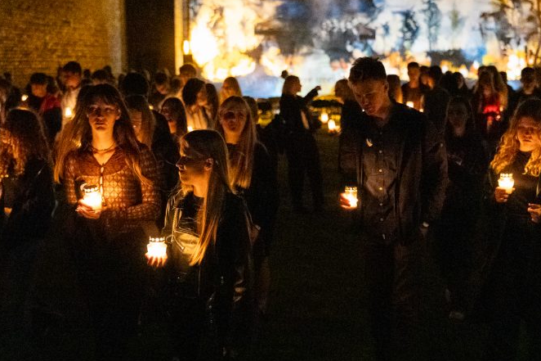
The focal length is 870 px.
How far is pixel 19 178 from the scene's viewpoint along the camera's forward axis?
6.23m

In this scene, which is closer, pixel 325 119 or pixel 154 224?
pixel 154 224

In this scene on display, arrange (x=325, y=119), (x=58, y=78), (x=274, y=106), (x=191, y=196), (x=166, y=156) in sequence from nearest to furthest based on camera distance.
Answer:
(x=191, y=196) → (x=166, y=156) → (x=58, y=78) → (x=325, y=119) → (x=274, y=106)

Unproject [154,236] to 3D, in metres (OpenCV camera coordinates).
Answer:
(-0.61, 0.30, 4.52)

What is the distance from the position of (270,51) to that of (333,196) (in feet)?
73.6

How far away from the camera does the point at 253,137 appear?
6.26 meters

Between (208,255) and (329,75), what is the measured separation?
3184cm

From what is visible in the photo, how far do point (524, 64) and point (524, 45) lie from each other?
0.76 meters

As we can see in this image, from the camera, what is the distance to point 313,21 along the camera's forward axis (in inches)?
1386

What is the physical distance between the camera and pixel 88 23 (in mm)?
31345

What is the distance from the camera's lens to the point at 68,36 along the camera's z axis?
29.2 metres

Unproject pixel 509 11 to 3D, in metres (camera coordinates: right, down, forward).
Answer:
(9.24, -6.51, 33.86)

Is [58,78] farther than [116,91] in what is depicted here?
Yes

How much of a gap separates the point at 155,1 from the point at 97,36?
4.69 meters

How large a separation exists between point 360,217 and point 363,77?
89 cm

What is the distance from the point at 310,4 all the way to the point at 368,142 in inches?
1199

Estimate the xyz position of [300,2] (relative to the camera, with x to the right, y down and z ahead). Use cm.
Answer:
(121, -720, 3521)

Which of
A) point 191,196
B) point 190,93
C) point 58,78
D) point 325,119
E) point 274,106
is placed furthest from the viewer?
point 274,106

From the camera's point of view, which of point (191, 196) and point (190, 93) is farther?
point (190, 93)

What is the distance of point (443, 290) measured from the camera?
27.4ft

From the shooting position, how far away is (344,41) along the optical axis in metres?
35.1

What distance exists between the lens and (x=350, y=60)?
1390 inches

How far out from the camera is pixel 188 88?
30.4 feet
